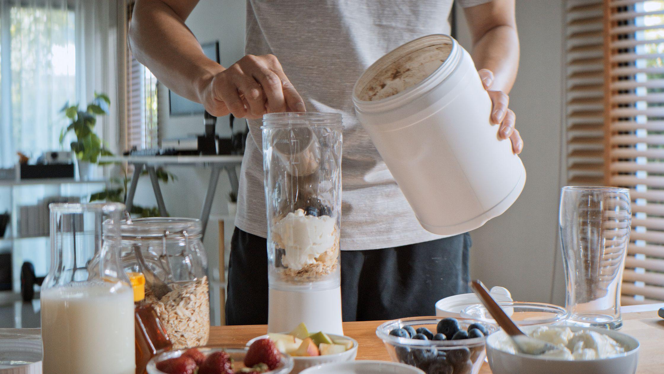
- longest dimension the bowl of apple slices near [312, 347]
Round it. Write numbers in words.
- Ten centimetres.
- What's the span of the tall drinking glass near [595, 251] along its longest direction? Round it. Write numbers in words.
- Sixteen centimetres.
- How wide is the tall drinking glass near [595, 251], for grasping purposes? Round it. Write numbers in words.
- Seven centimetres.
